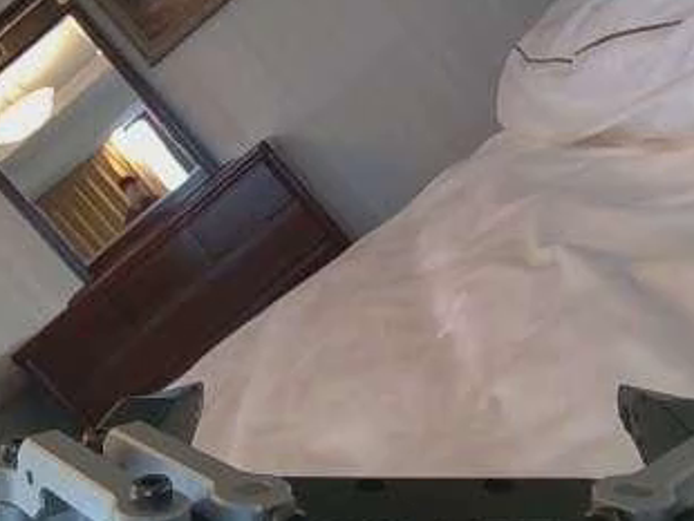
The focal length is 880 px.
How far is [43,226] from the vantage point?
11.179ft

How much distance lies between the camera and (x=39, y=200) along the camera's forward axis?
134.52 inches

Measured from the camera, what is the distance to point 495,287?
704mm

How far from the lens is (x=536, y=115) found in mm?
1195

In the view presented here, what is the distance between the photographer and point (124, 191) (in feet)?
11.238

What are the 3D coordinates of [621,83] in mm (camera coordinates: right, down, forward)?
(267, -173, 839)

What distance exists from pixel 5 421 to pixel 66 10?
1.520m

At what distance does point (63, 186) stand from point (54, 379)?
77.0 cm

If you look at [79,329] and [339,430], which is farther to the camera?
[79,329]

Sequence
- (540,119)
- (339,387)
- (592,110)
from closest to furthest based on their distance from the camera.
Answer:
(339,387) → (592,110) → (540,119)

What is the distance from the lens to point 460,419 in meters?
0.589

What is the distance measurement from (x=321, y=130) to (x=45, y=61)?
108.3 centimetres

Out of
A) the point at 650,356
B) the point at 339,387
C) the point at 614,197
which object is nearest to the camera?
the point at 650,356

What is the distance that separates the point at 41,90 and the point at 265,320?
7.575 feet

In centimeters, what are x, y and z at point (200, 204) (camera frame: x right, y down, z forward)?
(-50.1, -19.4, 301.6)

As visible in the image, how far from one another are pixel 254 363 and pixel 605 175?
58.4 cm

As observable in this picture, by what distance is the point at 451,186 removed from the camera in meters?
1.347

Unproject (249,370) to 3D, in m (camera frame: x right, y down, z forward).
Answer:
(-0.129, 0.144, 1.185)

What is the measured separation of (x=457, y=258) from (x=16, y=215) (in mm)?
2942

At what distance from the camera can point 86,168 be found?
3407 mm

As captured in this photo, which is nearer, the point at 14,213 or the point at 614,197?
the point at 614,197

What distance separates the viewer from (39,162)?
3.395 meters

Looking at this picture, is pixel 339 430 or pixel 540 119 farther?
pixel 540 119
